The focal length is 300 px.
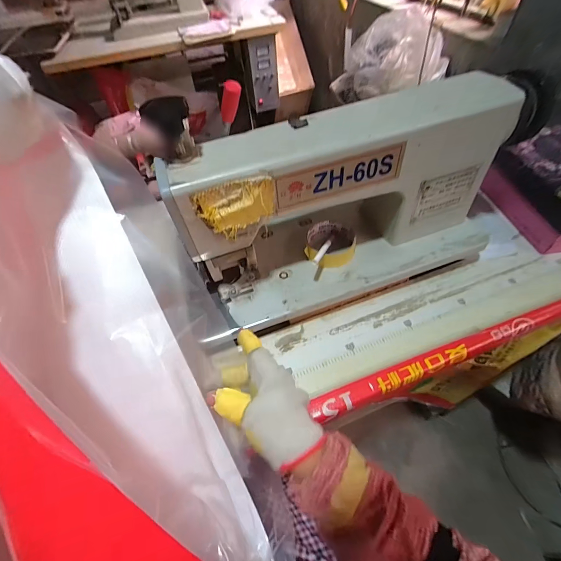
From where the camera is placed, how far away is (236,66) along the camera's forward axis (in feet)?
5.661

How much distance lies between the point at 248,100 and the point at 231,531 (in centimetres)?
209.6

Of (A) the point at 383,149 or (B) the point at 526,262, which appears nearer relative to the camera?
(A) the point at 383,149

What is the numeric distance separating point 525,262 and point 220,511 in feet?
1.972

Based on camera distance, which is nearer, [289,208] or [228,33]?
[289,208]

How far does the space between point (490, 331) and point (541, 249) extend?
0.722 ft

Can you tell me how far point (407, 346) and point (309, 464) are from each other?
0.832ft

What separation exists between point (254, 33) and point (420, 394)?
186.9 cm

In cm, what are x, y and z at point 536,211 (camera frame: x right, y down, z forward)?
(46.0, -12.4, 53.9)

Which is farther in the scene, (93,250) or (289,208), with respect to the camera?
(289,208)

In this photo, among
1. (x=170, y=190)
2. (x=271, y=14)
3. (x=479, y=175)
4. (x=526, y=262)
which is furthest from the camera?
(x=271, y=14)

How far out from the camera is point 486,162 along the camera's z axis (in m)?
0.428

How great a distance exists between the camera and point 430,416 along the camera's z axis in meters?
1.011

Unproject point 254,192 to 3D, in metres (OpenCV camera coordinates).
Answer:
(-0.029, -0.098, 0.332)

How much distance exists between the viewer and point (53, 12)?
184.3cm

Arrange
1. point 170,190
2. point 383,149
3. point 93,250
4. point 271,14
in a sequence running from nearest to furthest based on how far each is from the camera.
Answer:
point 93,250, point 170,190, point 383,149, point 271,14

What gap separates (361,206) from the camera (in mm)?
541

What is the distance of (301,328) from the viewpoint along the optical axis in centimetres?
47.8

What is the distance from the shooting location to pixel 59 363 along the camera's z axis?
278mm

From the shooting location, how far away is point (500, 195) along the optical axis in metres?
0.624

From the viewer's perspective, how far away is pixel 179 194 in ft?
1.027

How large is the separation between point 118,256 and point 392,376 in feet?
1.220

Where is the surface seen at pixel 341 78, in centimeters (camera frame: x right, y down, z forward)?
(26.9, -88.5, 131.4)
